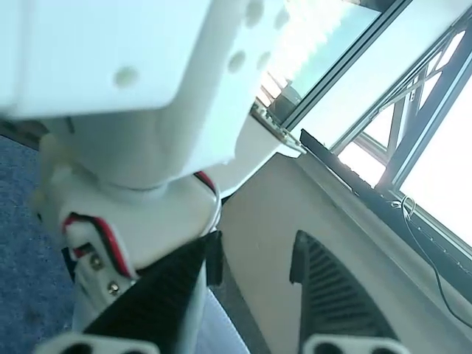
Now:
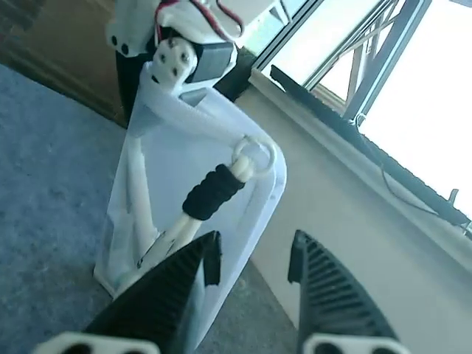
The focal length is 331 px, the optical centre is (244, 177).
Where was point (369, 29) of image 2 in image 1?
[411, 82]
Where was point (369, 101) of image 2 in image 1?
[414, 157]
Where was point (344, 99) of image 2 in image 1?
[384, 148]
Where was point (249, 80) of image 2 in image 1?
hidden
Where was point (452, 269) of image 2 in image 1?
out of view
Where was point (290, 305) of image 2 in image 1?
out of view
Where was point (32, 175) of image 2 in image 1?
[9, 293]
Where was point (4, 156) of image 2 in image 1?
out of view
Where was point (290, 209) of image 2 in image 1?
hidden
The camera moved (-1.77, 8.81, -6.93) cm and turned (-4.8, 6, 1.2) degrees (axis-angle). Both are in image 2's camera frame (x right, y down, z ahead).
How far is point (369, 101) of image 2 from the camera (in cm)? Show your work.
Same point in image 1: (414, 157)
Lens distortion: small
With the camera's turn undone = (414, 157) rotated by (4.8, -6, -1.2) degrees = (373, 127)
Parallax in y = 127 - 101 = 26 px
Pixels from centre = 127 - 177 = -50 px
Depth = (focal length * move down - pixels from centre * move ahead) / parallax = (331 * 8.81 - (-50) * (-6.93)) / 26 = (2916.11 - 346.5) / 26 = 2569.61 / 26 = 98.8 cm
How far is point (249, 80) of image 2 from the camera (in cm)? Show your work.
Same point in image 1: hidden, so can't triangulate
Depth by eye: about 76.2 cm
